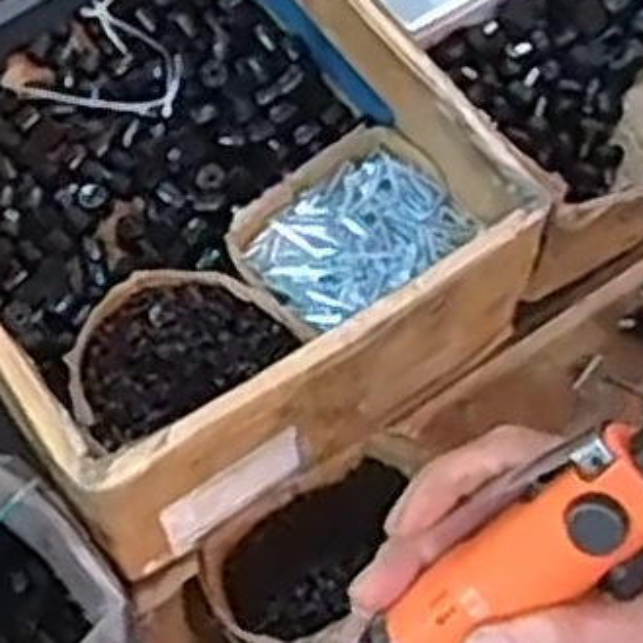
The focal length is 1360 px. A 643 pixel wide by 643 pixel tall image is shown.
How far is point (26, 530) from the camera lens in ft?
2.649

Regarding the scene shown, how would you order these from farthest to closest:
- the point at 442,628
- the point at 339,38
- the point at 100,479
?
the point at 339,38, the point at 100,479, the point at 442,628

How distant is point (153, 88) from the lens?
1.076 metres

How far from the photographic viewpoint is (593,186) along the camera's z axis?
105.0 cm

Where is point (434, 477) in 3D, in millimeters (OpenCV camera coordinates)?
(39, 54, 480)

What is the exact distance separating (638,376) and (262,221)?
1.017ft

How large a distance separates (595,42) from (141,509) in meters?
0.537

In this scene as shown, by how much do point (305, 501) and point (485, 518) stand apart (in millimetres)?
487

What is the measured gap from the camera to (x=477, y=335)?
0.949 meters

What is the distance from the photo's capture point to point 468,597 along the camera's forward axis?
476 mm

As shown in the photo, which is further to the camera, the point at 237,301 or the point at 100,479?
the point at 237,301

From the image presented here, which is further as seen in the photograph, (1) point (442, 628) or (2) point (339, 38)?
(2) point (339, 38)

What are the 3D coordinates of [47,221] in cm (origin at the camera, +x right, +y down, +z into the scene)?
(-20.8, -7.6, 103.2)

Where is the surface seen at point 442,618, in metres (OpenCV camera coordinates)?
(0.042, 0.104, 0.484)

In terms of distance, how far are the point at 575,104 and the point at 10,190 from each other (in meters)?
0.445

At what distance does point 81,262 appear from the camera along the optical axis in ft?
3.345

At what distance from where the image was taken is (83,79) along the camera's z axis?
108.9 centimetres

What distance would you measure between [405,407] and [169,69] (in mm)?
340

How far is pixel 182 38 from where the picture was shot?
107.6 cm

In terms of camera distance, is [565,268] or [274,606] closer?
[274,606]

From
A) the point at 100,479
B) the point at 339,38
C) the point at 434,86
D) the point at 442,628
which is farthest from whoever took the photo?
the point at 339,38

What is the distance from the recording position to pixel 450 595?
0.482 m
